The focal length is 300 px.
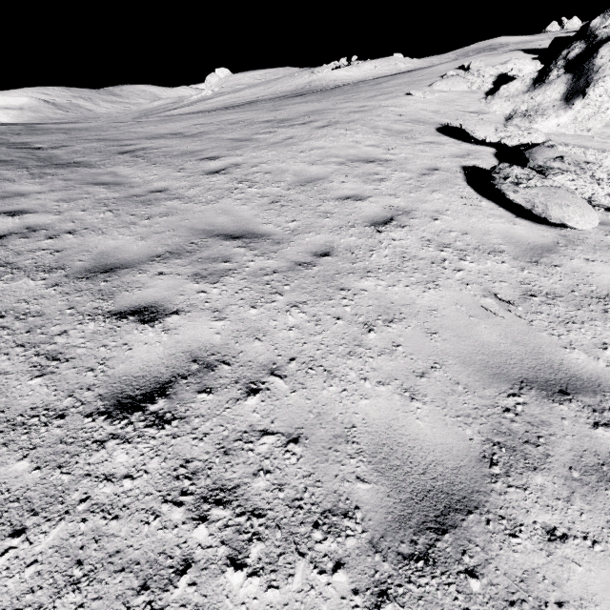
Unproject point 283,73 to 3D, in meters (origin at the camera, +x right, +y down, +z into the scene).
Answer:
(-3.74, -40.31, 53.19)

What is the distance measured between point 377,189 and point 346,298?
11.3ft

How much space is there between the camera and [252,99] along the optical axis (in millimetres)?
36531

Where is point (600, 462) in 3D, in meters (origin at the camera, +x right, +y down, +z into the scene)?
(2.14, 1.14, 2.20)

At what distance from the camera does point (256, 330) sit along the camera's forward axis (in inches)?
118

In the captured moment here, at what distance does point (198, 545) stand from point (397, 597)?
1.11 metres

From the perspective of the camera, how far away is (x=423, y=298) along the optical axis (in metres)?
3.51

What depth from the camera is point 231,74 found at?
56562 mm

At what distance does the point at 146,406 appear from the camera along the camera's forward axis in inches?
91.8

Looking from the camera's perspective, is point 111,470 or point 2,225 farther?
point 2,225

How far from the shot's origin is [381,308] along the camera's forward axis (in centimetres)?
334

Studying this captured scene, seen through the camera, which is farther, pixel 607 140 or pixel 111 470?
pixel 607 140

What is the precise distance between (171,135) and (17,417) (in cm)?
1116

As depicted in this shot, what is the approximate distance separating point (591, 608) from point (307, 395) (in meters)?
1.94

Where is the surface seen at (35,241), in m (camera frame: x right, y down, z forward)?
(-3.82, -0.90, 4.33)

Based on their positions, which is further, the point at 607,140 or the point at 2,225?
the point at 607,140

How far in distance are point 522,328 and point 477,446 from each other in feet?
5.40

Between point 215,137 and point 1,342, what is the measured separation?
29.6ft

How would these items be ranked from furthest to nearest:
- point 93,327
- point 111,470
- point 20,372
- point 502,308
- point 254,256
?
point 254,256 → point 502,308 → point 93,327 → point 20,372 → point 111,470

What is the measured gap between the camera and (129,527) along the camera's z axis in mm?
1758

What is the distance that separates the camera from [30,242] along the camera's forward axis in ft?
14.1

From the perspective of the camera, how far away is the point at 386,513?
189 centimetres

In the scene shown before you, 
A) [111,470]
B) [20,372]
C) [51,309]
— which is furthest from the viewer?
[51,309]
